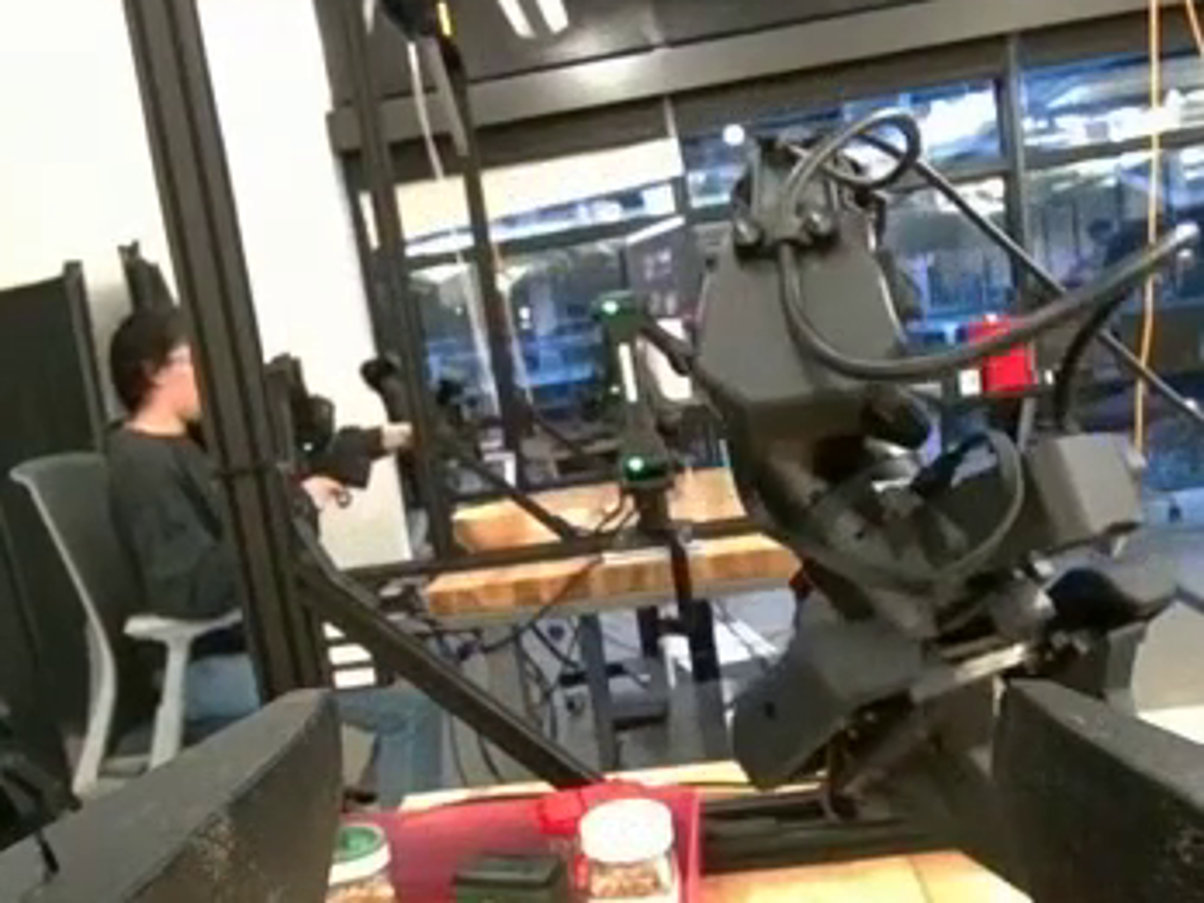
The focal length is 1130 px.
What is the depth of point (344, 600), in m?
0.71
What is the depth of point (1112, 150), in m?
4.34
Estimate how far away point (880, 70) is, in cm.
431.8
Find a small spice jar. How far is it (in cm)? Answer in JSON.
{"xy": [631, 825], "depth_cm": 56.3}
